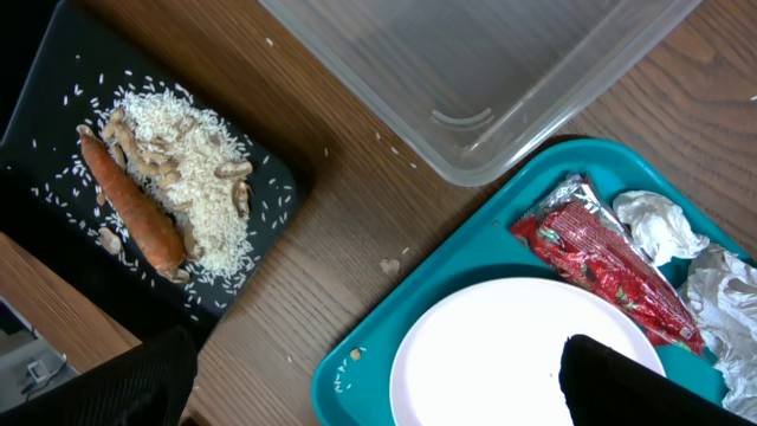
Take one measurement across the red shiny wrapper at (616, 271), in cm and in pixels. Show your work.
Actual size ≈ 12.5 cm
Endpoints: (542, 204), (702, 349)
Apparent size = √((702 - 542)² + (349 - 204)²) = 216 px
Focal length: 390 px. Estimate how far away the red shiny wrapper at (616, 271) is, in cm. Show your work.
Depth = focal length · actual size / apparent size = 390 · 12.5 / 216 = 22.6 cm
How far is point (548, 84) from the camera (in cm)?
24.8
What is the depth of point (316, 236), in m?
0.30
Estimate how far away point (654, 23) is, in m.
0.15
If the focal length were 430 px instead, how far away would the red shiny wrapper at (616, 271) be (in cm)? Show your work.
Depth = focal length · actual size / apparent size = 430 · 12.5 / 216 = 24.9 cm
